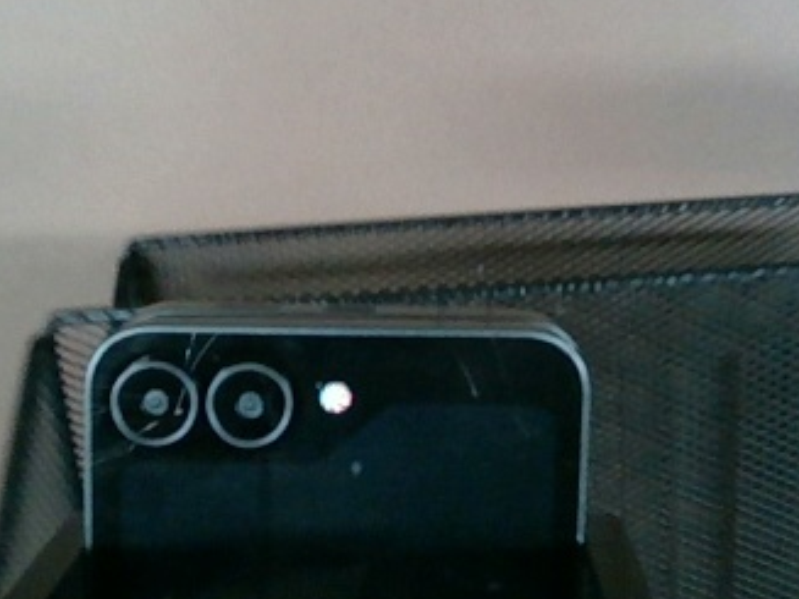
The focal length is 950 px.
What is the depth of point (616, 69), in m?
0.28
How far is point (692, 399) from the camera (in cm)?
30.6
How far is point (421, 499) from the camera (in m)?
0.14
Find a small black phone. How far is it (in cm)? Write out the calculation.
Pixel: (338, 497)
Edge pixels: (88, 546), (574, 556)
Apparent span = √((574 − 88)² + (556 − 546)²) = 486 px
Physical span ≈ 7.2 cm
Depth = focal length × physical span / apparent span = 950 × 7.2 / 486 = 14.1 cm
